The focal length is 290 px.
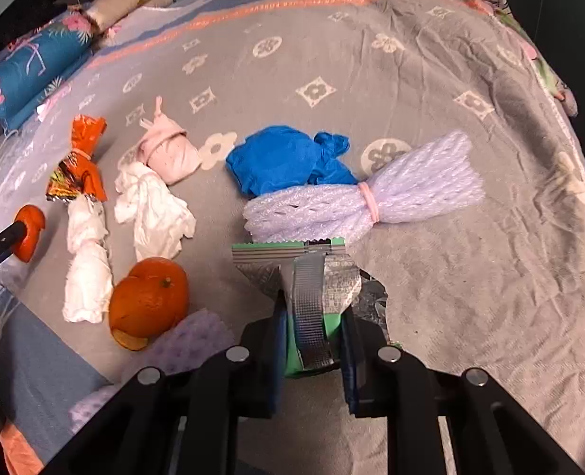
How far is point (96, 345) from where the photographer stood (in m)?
0.179

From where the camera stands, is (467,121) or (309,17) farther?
(309,17)

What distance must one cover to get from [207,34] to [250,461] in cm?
62.0

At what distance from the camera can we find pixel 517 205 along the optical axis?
158 millimetres

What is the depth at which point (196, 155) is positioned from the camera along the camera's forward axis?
10.04 inches

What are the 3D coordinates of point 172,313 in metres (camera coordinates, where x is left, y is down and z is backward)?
(0.073, 0.046, -0.162)

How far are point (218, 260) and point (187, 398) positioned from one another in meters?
0.134

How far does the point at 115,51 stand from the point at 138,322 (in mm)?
866

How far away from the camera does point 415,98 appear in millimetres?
234

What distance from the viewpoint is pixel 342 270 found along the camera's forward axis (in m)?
0.115

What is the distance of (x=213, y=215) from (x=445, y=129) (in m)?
0.204

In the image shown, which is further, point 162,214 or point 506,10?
point 506,10

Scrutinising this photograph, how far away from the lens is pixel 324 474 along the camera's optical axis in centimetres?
11.0

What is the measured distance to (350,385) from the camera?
73 mm

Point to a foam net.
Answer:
(362, 200)

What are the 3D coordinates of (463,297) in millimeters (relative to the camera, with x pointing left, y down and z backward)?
(-96, 35, -142)

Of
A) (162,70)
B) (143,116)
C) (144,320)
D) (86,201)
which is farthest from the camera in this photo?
(162,70)

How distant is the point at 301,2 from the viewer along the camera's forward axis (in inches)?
16.69
